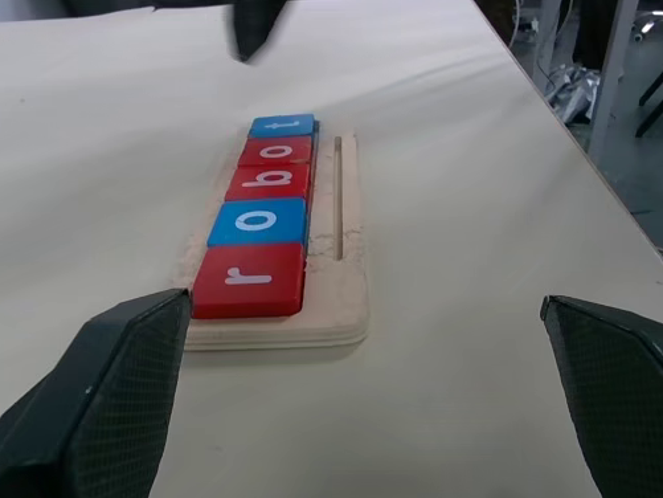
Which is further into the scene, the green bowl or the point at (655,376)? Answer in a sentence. I can't find the green bowl in this picture.
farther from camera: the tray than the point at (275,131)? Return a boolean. false
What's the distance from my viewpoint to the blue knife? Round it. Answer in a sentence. This photo doesn't show any blue knife.
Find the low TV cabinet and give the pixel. I can't spot any low TV cabinet.
